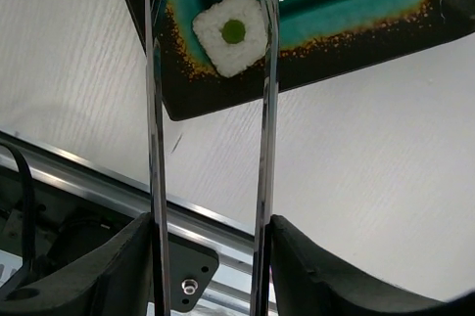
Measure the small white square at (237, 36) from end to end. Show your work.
True span ≈ 3.9 cm
Endpoints: (217, 4), (254, 62)
Span in the image = √((254 − 217)² + (62 − 4)²) = 69 px
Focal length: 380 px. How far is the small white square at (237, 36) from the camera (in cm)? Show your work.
Depth = focal length × true span / span in the image = 380 × 3.9 / 69 = 21.5 cm
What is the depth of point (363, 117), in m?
0.282
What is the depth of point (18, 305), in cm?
6.2
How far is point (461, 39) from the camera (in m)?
0.260
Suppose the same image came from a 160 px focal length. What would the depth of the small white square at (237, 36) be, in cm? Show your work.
Depth = focal length × true span / span in the image = 160 × 3.9 / 69 = 9.0 cm
